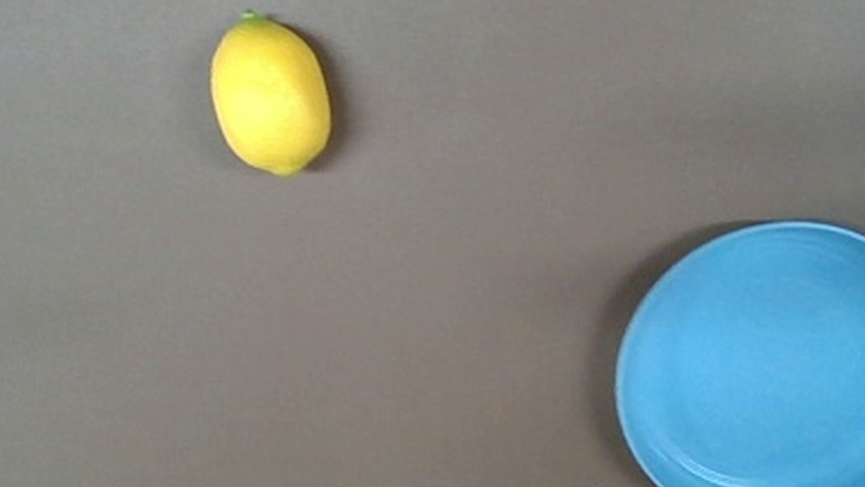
1. Which half of the picture would contain the yellow lemon, right or left, after a flip that keeps the left and right edges where they are?
left
2. Suppose someone pokes the yellow lemon so it slides left in the picture; does it go toward the centre or away from the centre of the frame?
away from the centre
3. If a gripper is opened to exactly fit the empty blue plate near (782,377) and then used on the yellow lemon, would the opening be too wide or too narrow?
too wide
4. Would you advise leaving a smaller empty area for the yellow lemon than for the empty blue plate near (782,377) on a desk?
yes
5. Would the empty blue plate near (782,377) be cut away before the middle if you cropped the photo bit by bit from its left side?
no
